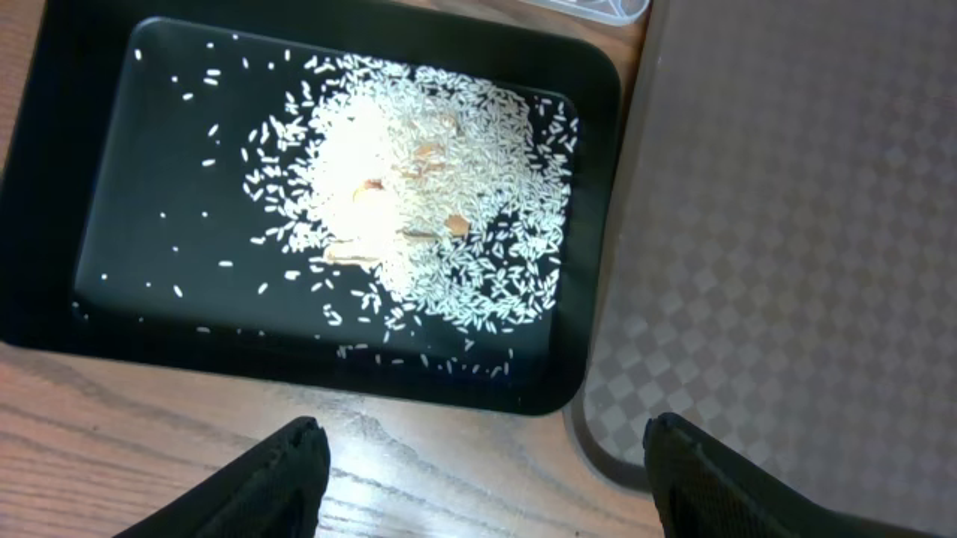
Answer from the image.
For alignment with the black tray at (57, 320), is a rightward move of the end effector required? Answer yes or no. no
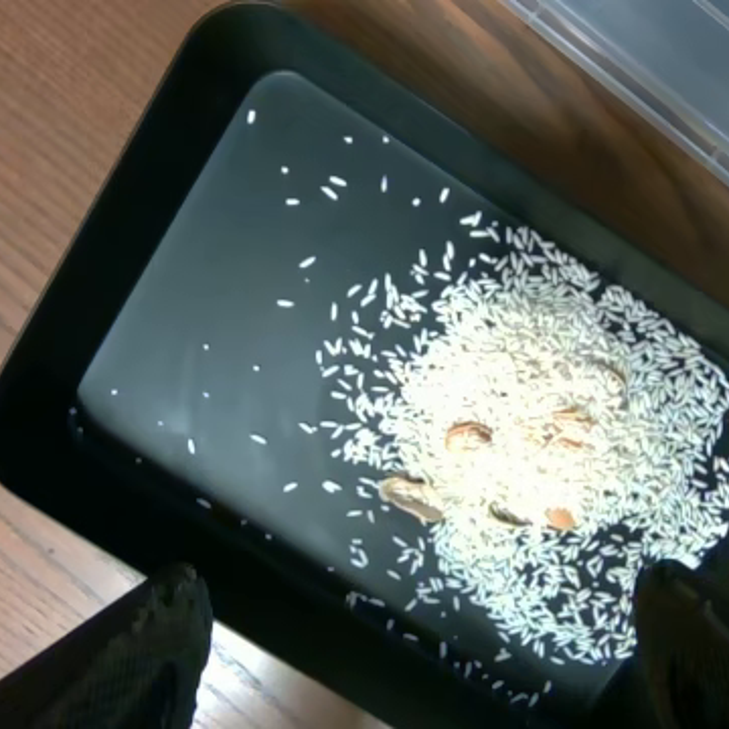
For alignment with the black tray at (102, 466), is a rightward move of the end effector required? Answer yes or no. no
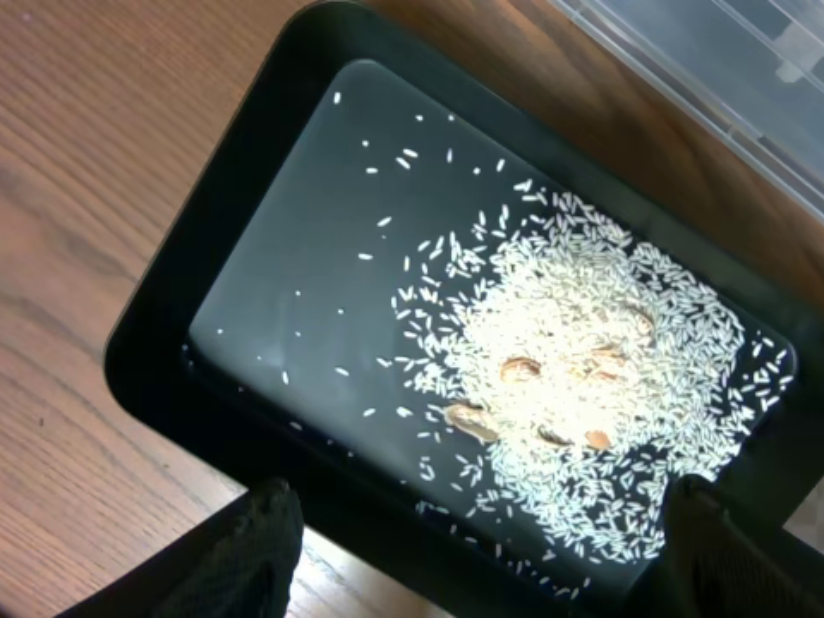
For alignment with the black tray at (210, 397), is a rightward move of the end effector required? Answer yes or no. no
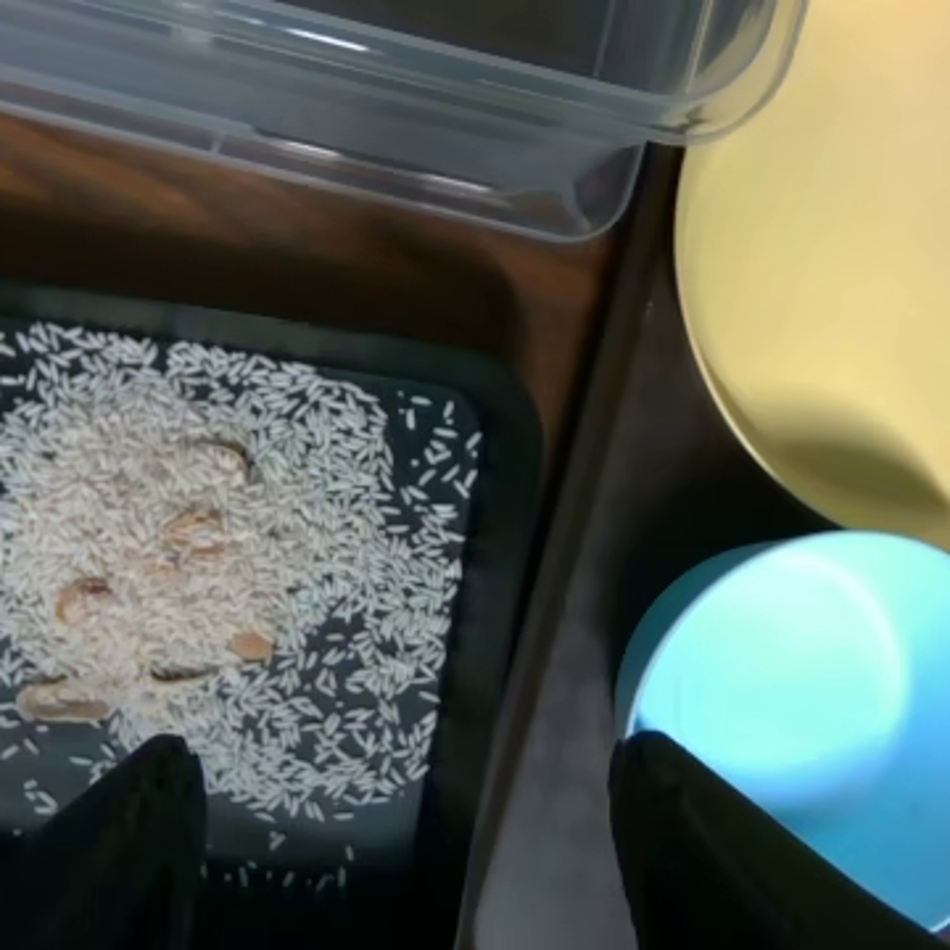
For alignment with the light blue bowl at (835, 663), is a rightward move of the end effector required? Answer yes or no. yes
